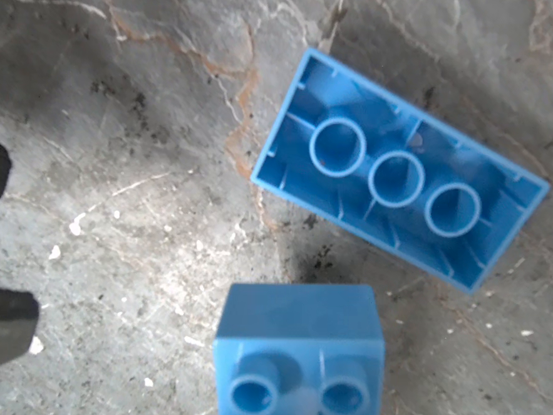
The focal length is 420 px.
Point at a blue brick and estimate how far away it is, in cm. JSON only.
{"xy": [358, 155], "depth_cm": 9.9}
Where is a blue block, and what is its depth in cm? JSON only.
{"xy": [300, 348], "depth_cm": 8.4}
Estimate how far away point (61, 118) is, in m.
0.121
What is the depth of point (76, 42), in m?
0.113
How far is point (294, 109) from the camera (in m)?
0.102
